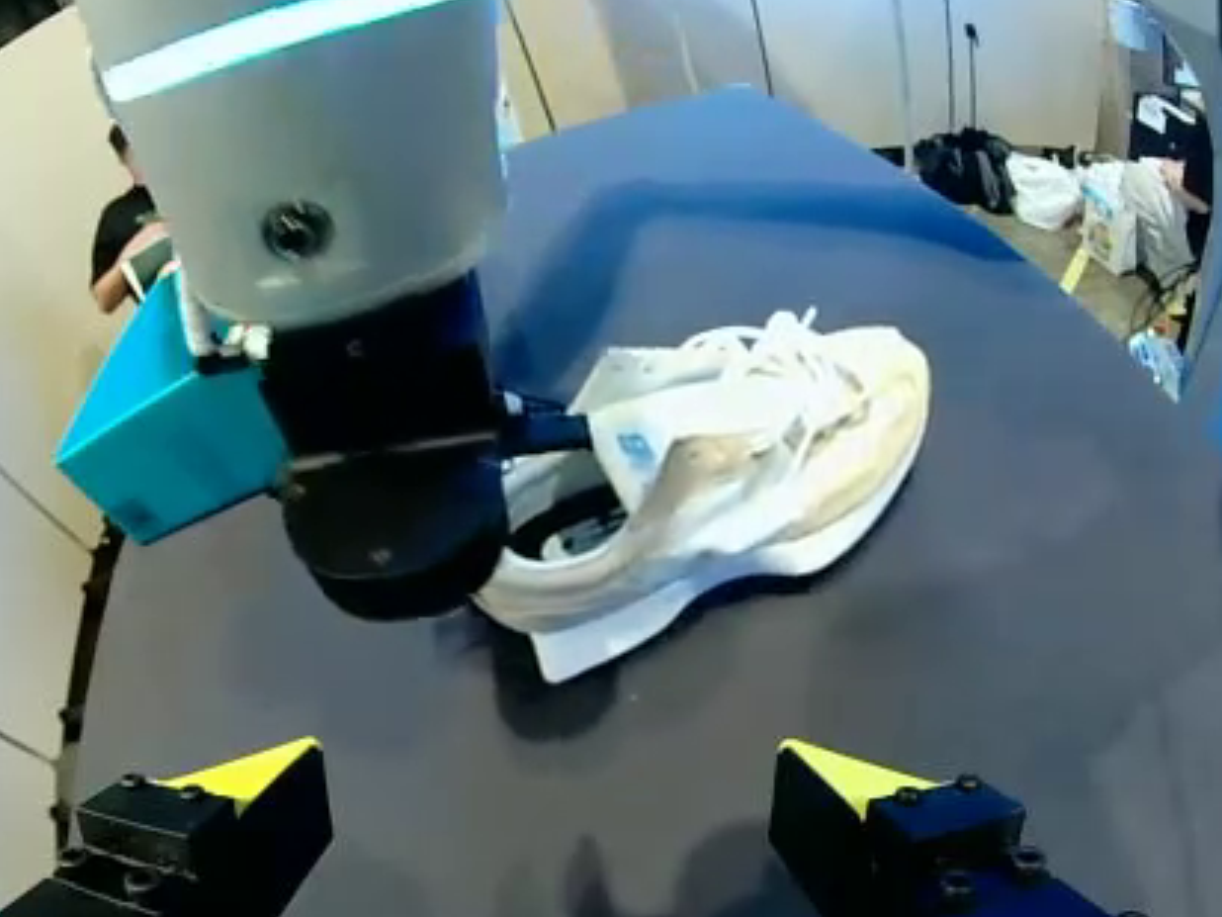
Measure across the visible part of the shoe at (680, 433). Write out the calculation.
Physical span ≈ 12.5 cm
Opposite edges: (645, 352), (743, 578)
Span in pixels = √((743 - 645)² + (578 - 352)²) = 246 px
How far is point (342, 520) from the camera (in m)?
0.18
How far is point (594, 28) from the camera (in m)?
1.67
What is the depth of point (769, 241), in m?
0.55
